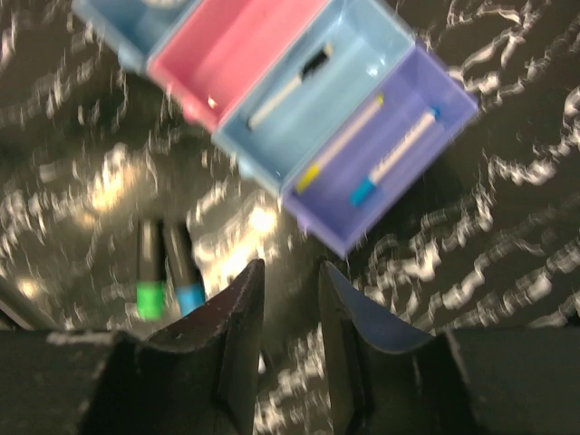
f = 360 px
How wide does the hand have to open to take the green-capped marker near 151,276?
~0.028 metres
What's the depth to the pink bin near 230,41?
~0.349 metres
Looking at this picture, how long is the green-capped marker near 151,276?
~0.109 metres
Work out how far the purple bin near 420,85 is from the camera's viewpoint.
~0.335 metres
